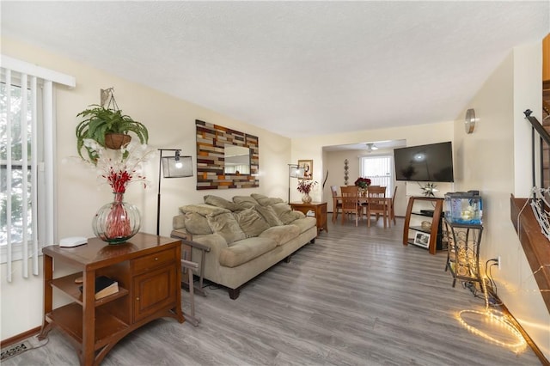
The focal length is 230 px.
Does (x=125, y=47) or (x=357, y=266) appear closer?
(x=125, y=47)

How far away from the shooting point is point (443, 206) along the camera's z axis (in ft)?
12.4

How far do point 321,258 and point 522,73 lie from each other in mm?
2920

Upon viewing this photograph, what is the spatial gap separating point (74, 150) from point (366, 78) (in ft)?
9.62

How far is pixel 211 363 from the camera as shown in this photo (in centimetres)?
147

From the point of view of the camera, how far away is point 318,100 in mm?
3086

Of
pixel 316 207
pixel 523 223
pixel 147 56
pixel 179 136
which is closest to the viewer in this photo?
pixel 523 223

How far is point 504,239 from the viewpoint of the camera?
2.05 meters

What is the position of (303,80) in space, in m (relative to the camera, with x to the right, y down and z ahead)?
(0.31, -1.12, 2.46)

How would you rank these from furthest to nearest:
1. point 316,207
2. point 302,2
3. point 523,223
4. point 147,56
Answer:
point 316,207 > point 147,56 > point 523,223 > point 302,2

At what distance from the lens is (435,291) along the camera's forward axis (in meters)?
2.38

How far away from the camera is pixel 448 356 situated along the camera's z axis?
4.93 ft

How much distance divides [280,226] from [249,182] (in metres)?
1.18

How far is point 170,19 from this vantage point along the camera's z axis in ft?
5.00

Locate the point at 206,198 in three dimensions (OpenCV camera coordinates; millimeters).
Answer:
(-973, 214, 3209)

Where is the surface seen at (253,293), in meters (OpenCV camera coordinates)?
(-0.23, 1.17, 2.39)

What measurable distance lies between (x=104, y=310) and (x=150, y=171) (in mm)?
1415

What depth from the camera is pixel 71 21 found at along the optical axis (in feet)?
5.06

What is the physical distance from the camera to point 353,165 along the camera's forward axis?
793cm

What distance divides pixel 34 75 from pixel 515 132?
152 inches

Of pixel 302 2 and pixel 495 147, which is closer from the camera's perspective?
pixel 302 2

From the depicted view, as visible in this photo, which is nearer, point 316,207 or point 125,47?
point 125,47

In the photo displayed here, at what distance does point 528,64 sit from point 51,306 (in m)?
4.33
